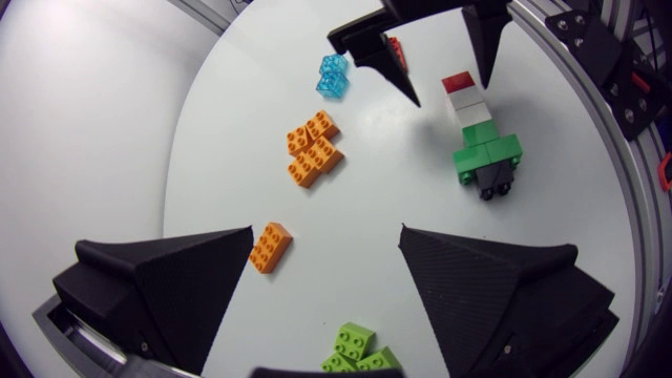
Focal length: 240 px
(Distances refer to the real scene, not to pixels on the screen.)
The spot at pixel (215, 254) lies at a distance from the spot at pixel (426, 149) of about 0.214 metres.
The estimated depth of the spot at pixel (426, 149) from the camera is 0.226 metres.
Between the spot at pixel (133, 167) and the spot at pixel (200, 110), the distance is 0.275 metres.
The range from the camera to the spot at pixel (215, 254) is 0.075 metres.
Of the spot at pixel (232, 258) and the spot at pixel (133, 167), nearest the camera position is the spot at pixel (232, 258).
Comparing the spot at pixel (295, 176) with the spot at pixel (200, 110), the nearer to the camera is the spot at pixel (295, 176).
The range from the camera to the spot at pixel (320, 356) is 0.215 metres.
